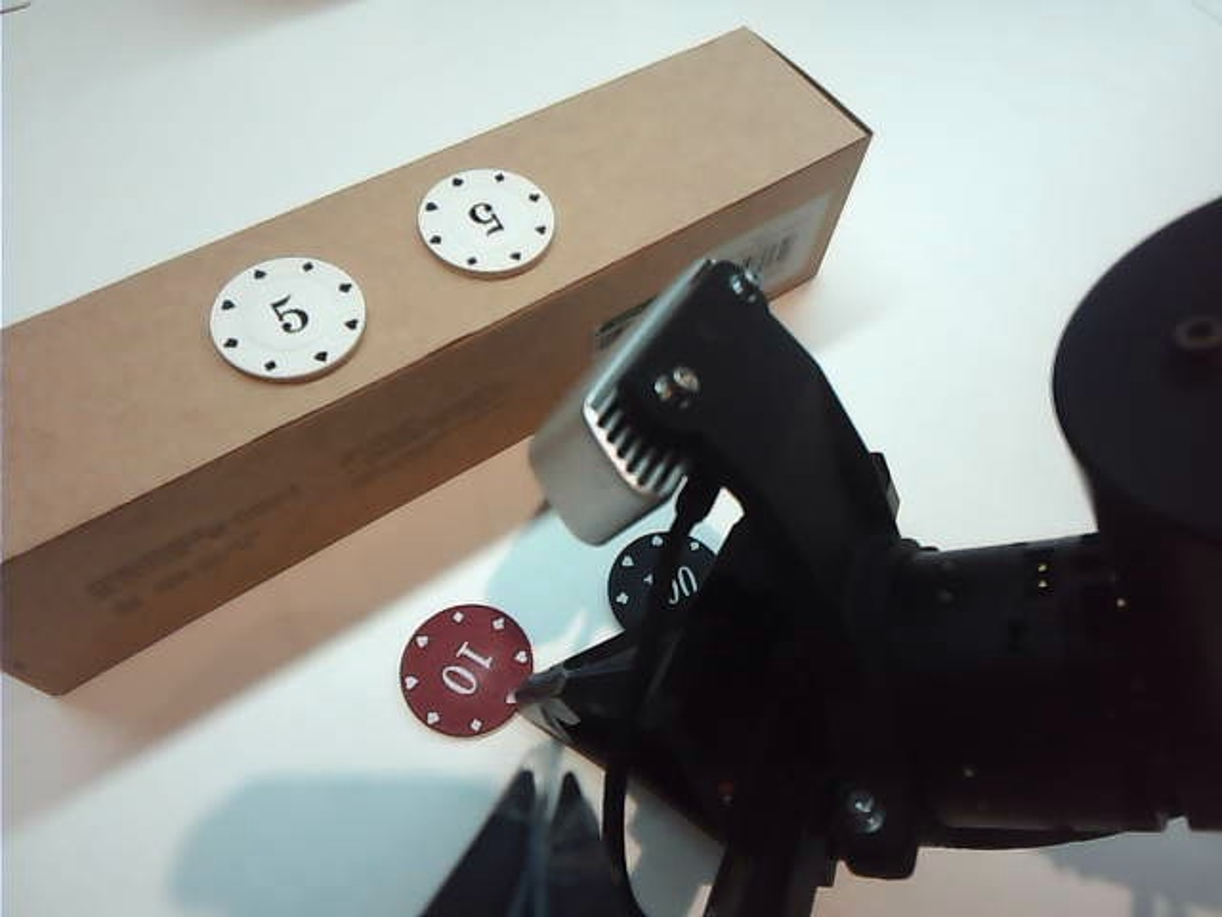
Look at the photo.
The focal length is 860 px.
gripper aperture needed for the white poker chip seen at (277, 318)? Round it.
4 cm
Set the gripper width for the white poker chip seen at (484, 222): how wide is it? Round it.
4 cm
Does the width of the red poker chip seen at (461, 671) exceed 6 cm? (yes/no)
no
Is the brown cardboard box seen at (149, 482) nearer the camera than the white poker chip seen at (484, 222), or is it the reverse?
the brown cardboard box
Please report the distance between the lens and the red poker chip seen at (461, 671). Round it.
25 cm
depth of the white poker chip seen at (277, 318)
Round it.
23 cm
